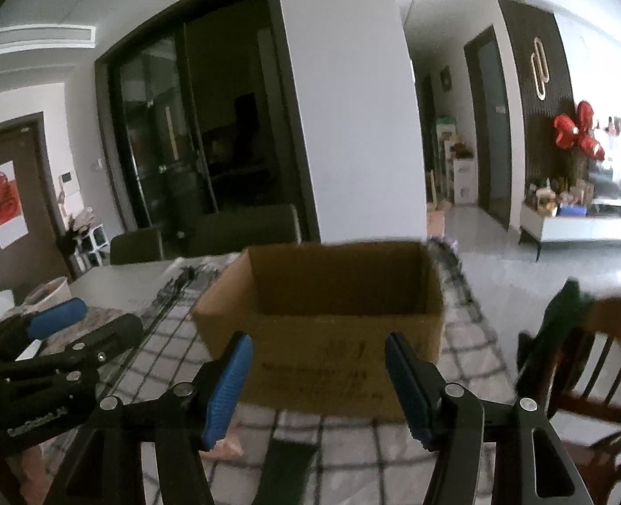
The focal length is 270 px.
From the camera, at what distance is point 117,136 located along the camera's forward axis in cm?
158.5

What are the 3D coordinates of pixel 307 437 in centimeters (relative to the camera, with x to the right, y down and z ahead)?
(-0.5, 19.9, 24.7)

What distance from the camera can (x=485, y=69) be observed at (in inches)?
80.48

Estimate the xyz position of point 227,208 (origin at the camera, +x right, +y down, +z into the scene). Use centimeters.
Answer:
(-55.4, -29.4, 175.9)

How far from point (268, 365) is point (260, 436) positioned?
102 millimetres

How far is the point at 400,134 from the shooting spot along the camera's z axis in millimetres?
1218

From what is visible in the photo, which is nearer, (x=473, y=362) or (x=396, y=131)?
(x=473, y=362)

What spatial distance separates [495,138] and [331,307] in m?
3.10

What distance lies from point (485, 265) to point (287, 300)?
1946mm

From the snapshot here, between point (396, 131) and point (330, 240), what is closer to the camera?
point (396, 131)

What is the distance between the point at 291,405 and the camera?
0.890 feet

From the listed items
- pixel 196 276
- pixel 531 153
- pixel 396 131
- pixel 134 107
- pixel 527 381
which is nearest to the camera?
pixel 527 381

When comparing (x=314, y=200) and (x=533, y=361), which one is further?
(x=314, y=200)

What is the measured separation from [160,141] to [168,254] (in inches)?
35.39

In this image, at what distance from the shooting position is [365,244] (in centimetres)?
31.8

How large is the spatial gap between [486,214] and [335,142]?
2.38 m

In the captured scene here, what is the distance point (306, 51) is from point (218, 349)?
141.1cm

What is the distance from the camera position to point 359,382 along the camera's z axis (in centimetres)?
22.2

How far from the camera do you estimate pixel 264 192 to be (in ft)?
5.61

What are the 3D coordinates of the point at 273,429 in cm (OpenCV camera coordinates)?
(-4.3, 20.0, 26.1)

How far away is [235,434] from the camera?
24.4 cm

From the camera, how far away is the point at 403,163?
1280 millimetres

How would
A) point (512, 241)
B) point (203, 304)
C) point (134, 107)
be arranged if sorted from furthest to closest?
point (512, 241) > point (134, 107) > point (203, 304)
